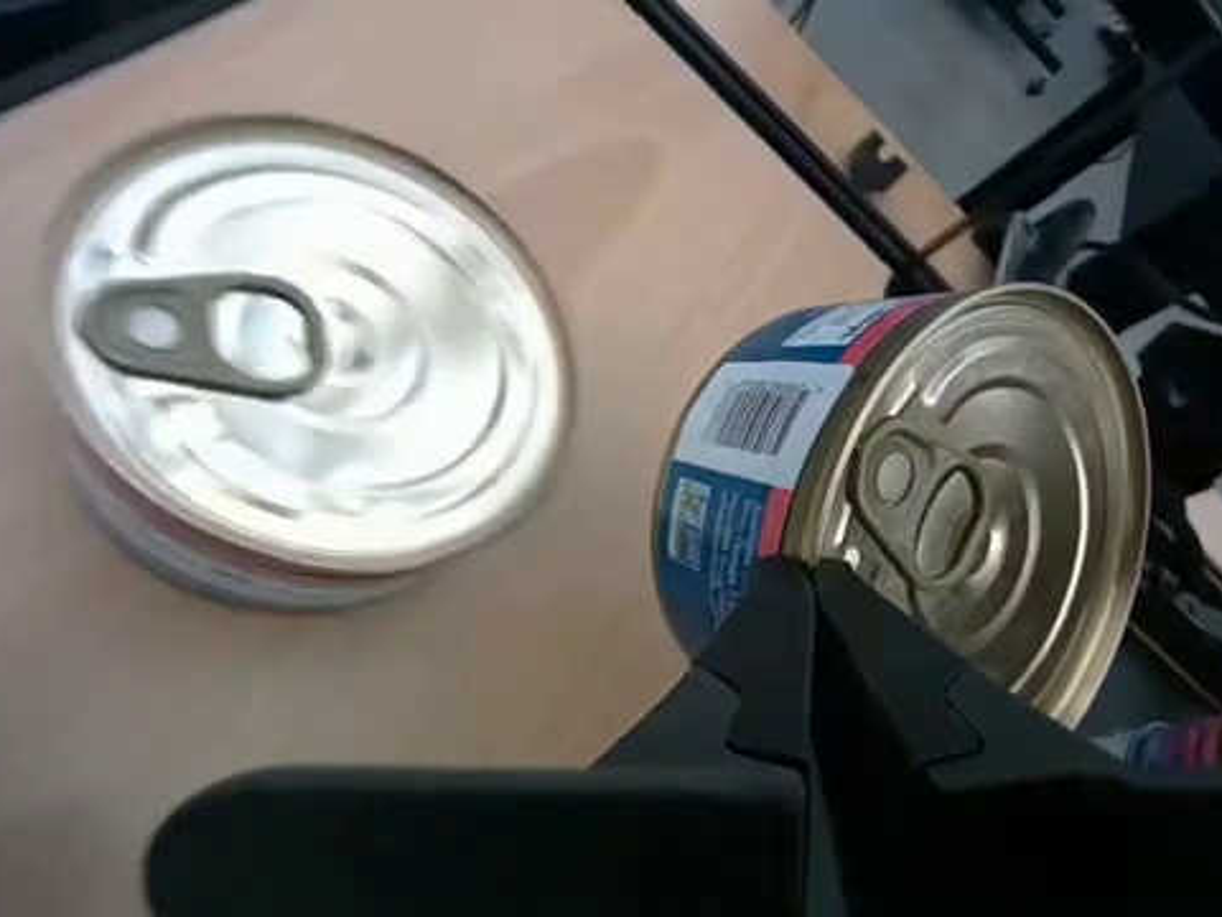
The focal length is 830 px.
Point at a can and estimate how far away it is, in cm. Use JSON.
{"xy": [304, 355], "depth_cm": 13.5}
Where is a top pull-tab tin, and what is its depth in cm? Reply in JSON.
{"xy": [146, 317], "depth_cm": 12.1}
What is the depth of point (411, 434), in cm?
14.2
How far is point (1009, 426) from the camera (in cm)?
14.1
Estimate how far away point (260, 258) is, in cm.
13.8
